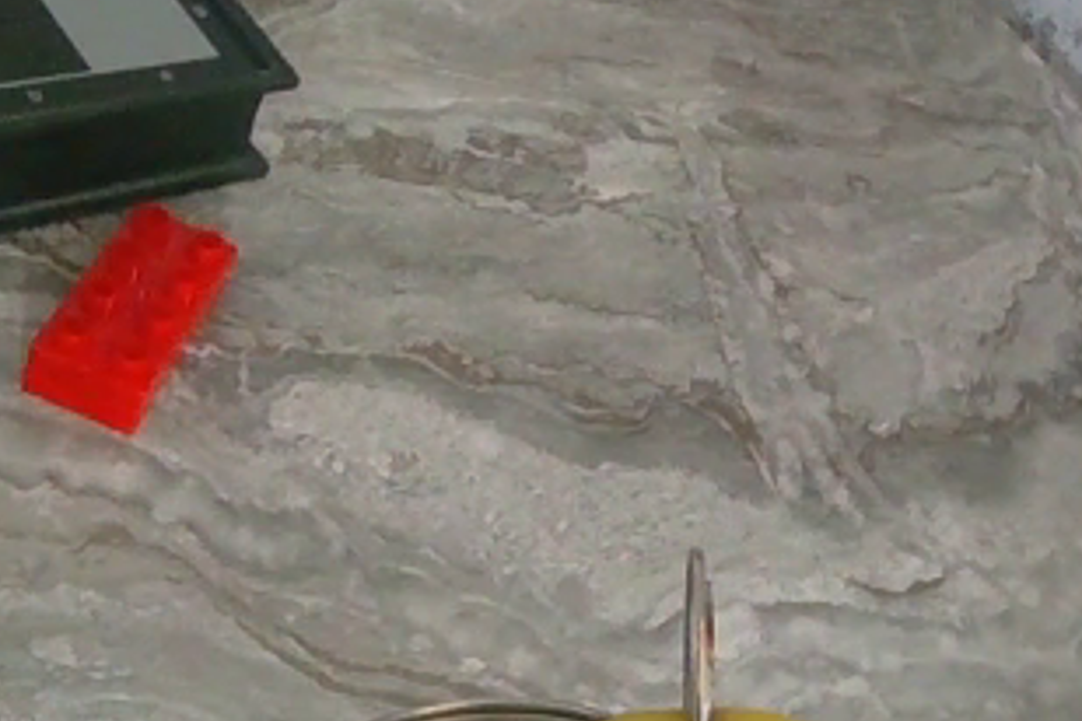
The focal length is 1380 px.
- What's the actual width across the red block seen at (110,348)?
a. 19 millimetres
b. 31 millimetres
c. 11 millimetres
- b
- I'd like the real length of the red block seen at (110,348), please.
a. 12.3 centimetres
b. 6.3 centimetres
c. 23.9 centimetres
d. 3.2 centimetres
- b
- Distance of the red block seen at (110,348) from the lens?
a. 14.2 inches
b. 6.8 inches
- a
